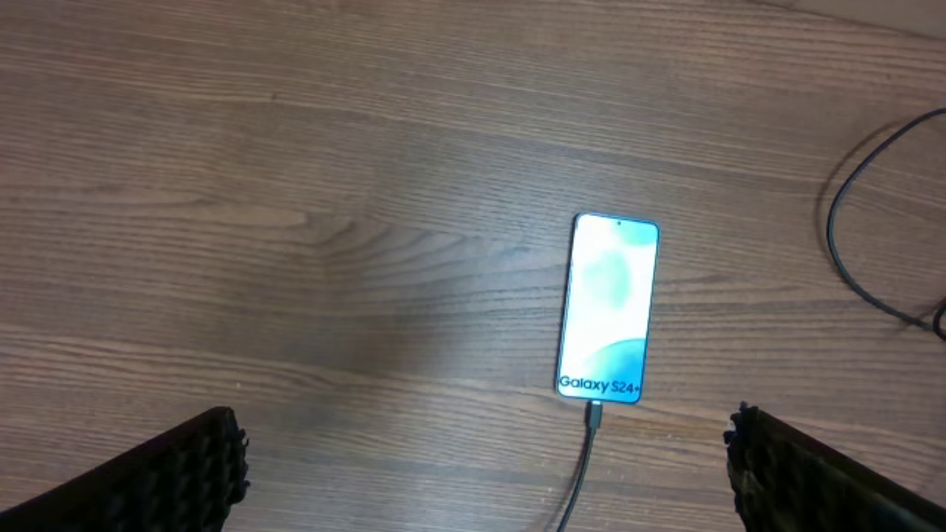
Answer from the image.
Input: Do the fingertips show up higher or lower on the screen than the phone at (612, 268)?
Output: Lower
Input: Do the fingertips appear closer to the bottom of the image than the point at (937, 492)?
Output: No
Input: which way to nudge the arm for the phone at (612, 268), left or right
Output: Right
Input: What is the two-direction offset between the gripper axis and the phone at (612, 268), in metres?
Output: Right: 0.118 meters and down: 0.110 meters
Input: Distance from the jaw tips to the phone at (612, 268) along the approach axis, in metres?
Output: 0.299 meters
